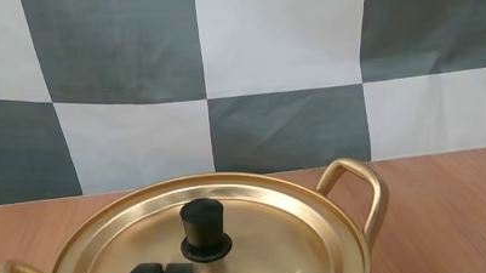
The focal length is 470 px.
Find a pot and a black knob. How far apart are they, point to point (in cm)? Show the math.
Pot: pixel (279, 259), depth ≈ 24.3 cm
Black knob: pixel (206, 243), depth ≈ 24.3 cm
Offset in the image plane ≈ 3.8 cm
Depth offset = 24.3 - 24.3 = 0.0 cm
Distance = √(offset in the image plane² + depth offset²) = √(3.8² + 0.0²) = 3.8 cm
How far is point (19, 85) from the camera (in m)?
0.47
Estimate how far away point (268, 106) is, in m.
0.46
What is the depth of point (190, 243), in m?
0.25
